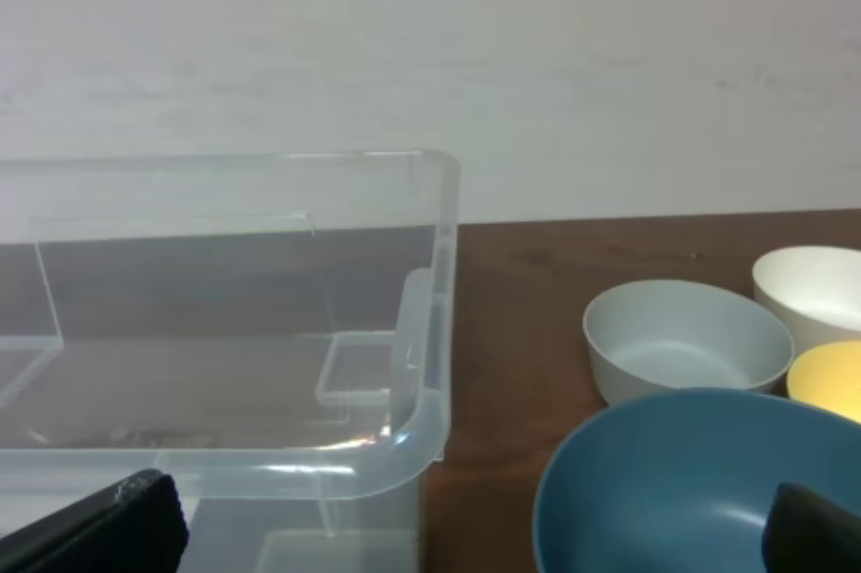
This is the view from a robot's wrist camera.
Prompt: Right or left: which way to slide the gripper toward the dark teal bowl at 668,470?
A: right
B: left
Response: A: right

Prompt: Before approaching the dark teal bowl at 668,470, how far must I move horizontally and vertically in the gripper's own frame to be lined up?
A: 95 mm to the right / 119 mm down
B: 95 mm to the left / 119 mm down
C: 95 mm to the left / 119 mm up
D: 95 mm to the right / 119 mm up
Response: A: 95 mm to the right / 119 mm down

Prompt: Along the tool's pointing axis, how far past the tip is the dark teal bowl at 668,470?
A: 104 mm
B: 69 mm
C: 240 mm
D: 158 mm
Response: D: 158 mm

